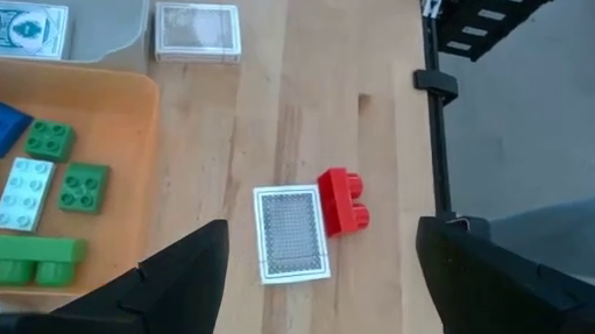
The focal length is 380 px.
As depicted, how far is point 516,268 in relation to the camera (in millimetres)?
73

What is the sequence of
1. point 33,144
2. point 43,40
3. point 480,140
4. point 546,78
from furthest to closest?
point 546,78 → point 480,140 → point 43,40 → point 33,144

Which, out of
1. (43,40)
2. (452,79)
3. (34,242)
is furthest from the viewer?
(452,79)

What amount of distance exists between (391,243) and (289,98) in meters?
0.194

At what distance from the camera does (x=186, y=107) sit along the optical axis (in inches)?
15.60

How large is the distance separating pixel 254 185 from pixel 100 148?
155 mm

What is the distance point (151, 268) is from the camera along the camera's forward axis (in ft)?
0.242

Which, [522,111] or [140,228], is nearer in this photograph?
[140,228]

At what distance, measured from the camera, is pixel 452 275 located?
8.7cm

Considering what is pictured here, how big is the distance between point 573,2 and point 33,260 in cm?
249.5

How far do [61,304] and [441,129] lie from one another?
436 mm

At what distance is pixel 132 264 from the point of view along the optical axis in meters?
0.335

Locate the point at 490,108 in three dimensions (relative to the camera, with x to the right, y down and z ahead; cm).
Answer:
(80.6, -24.4, 159.3)

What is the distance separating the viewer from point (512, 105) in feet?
5.340

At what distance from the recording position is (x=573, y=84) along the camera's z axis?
5.766 feet

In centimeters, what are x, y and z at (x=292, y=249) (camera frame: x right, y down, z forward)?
(-0.5, 7.7, 35.5)

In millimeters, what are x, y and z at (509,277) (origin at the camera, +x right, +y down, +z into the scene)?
(38, 20, 69)

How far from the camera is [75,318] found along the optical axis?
0.142 feet

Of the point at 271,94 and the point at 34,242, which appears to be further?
the point at 271,94

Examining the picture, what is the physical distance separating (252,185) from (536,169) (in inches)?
60.45

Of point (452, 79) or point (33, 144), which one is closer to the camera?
point (33, 144)

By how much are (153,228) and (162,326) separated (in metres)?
0.308

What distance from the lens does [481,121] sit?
155.8cm
